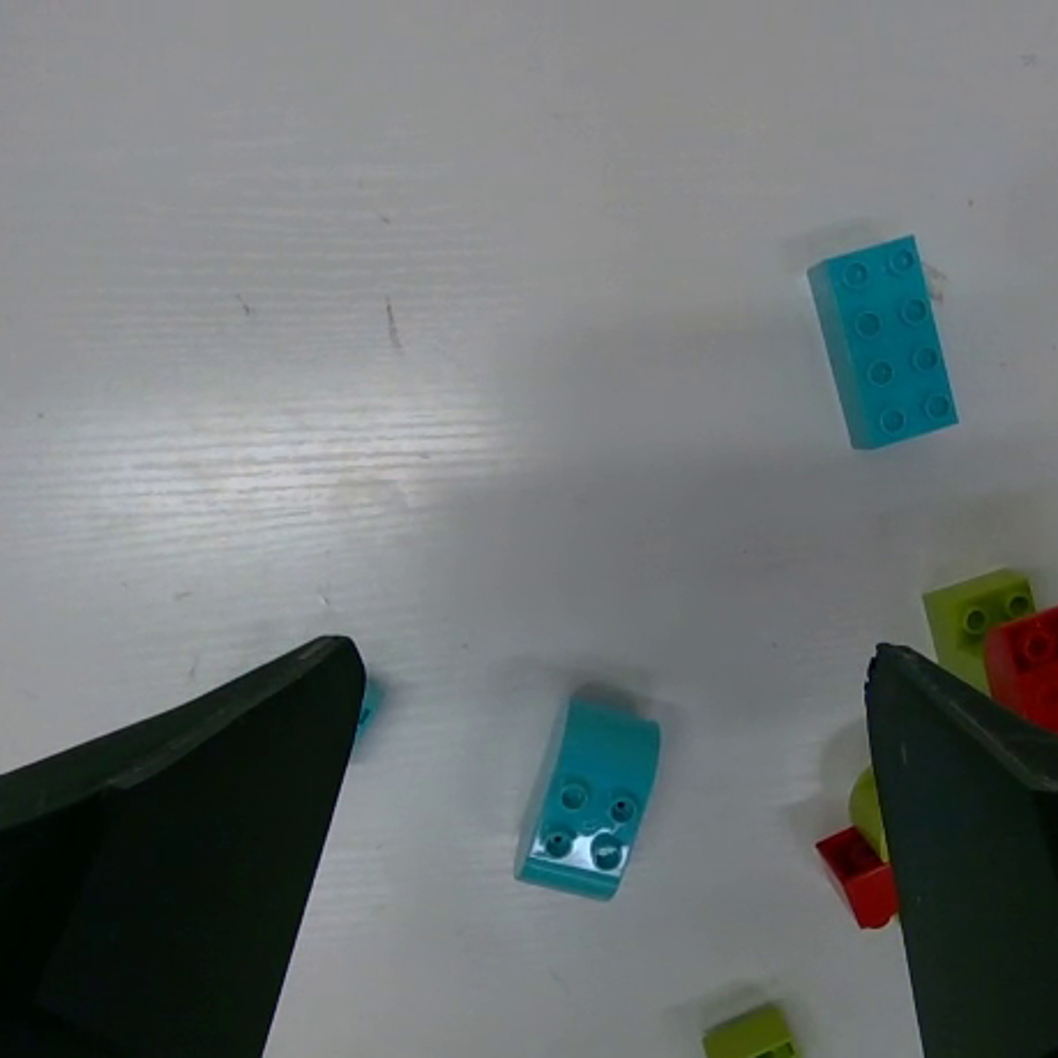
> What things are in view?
Cyan, lime and red toy bricks on a pale surface, with two dark gripper fingers at the edges.
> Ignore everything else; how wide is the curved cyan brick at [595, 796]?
Around 4 centimetres.
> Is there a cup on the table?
No, there isn't.
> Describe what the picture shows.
Two dark gripper fingers reach over a pale tabletop where cyan, lime green and red toy bricks are scattered.
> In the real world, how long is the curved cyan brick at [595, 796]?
Around 6 centimetres.
